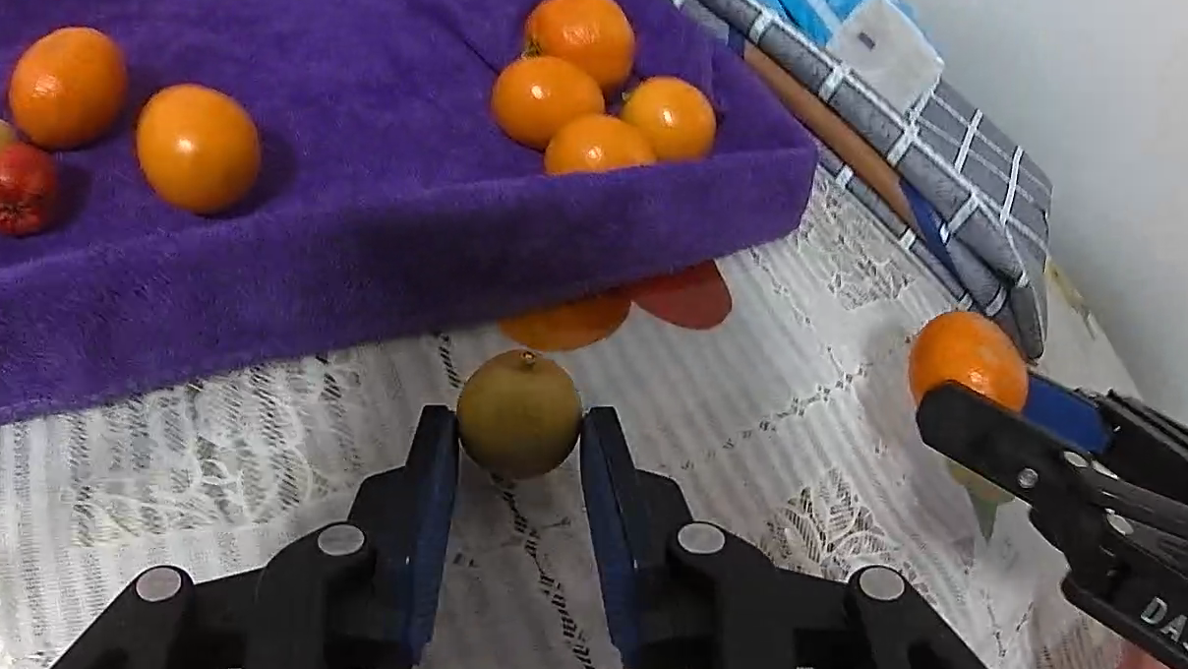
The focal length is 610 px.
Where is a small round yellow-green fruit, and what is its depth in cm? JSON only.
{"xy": [518, 411], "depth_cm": 11.4}
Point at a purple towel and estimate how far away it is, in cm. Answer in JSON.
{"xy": [360, 30], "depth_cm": 22.5}
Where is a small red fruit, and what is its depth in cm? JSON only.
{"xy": [22, 180], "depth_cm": 11.7}
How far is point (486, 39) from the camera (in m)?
0.238
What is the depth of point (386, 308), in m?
0.136
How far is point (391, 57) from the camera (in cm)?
21.8
